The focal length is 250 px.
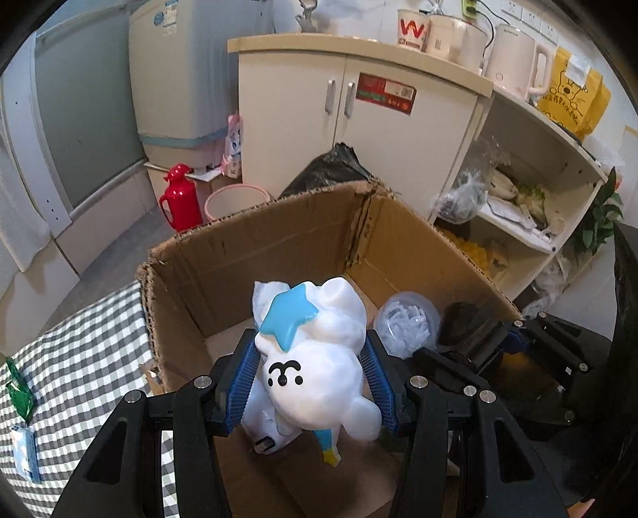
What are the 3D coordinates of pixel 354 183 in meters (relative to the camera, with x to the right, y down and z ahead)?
(0.042, -0.086, 0.220)

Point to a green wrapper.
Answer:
(20, 391)

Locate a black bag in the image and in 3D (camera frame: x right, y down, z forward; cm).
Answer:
(327,167), at (4.7, -27.7, 60.3)

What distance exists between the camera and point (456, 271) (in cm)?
18.6

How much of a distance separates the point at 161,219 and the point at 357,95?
1064 millimetres

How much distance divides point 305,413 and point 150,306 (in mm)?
108

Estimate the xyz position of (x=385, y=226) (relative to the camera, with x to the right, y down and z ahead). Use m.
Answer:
(0.078, -0.049, 0.242)

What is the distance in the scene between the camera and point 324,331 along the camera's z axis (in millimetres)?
90

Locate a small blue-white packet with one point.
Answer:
[26, 454]

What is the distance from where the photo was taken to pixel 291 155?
724 mm

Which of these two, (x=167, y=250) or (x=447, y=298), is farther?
(x=447, y=298)

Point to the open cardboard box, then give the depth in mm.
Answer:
(255,247), 205 mm

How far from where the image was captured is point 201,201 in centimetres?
86.1

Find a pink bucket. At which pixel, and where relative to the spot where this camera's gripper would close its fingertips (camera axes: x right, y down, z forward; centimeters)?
(235, 203), offset (-27.5, -29.5, 73.4)

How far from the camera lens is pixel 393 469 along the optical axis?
7.14 inches

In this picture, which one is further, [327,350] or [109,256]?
[109,256]

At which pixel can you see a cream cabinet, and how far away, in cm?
[359,140], 59.3 cm

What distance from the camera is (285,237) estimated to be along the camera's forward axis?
8.59 inches

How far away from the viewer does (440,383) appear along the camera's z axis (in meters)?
0.112

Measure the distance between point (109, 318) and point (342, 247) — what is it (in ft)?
0.937

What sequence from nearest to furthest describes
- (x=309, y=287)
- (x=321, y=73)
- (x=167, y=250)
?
(x=309, y=287)
(x=167, y=250)
(x=321, y=73)

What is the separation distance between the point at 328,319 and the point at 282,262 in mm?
156

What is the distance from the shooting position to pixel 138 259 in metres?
0.909
